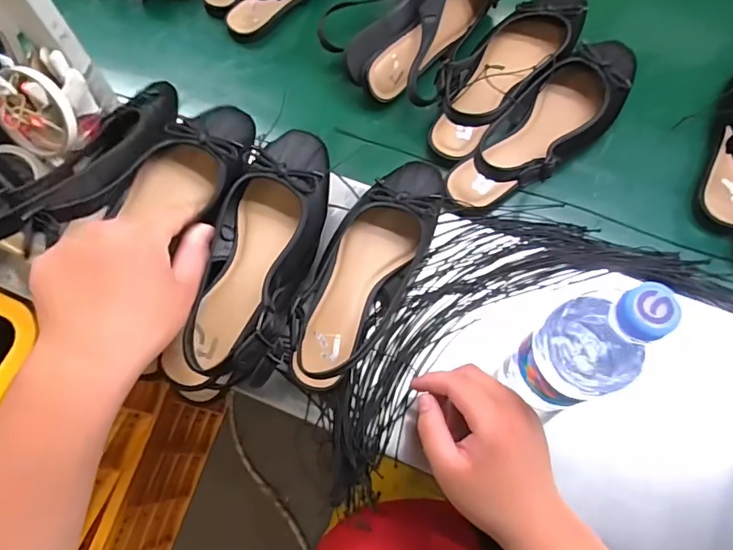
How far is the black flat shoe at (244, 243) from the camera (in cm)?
40.5
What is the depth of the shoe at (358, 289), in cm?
45.8
